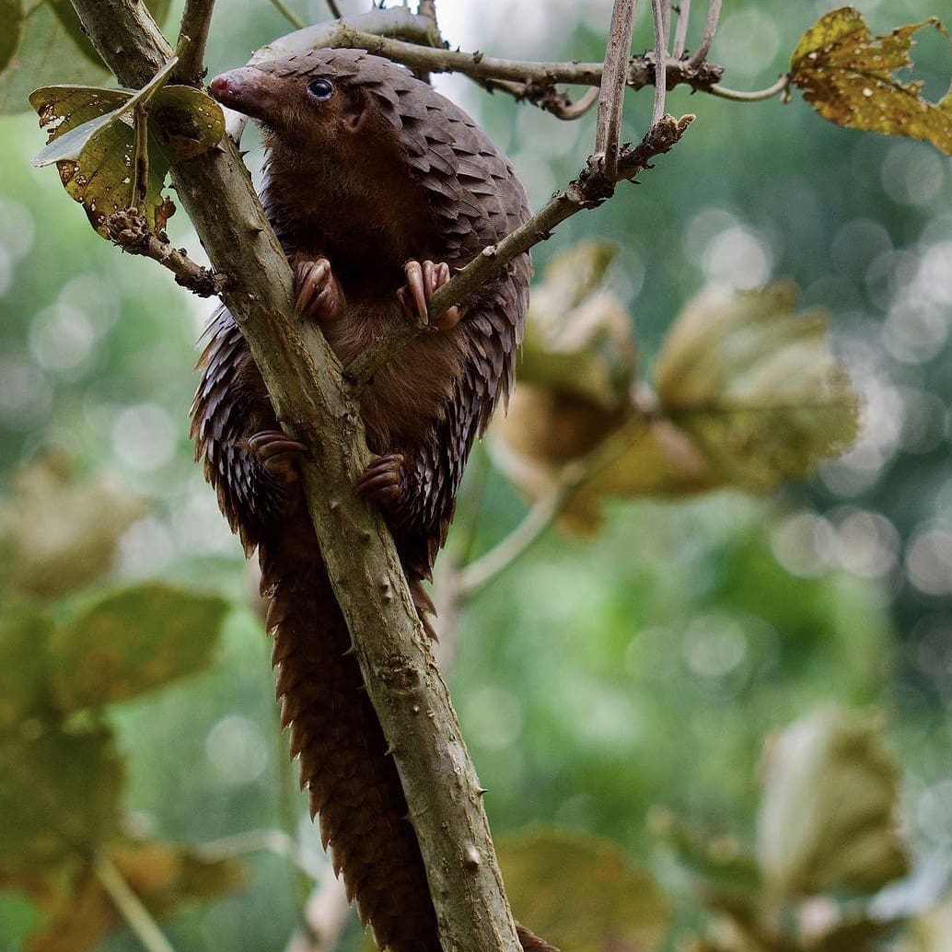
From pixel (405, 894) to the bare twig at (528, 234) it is 391 millimeters.
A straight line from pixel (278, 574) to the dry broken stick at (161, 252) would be 247 millimeters long.
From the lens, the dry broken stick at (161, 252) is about 970 millimeters away.
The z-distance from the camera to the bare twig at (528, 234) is 968 millimeters.
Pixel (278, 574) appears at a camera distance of 1152 millimeters.
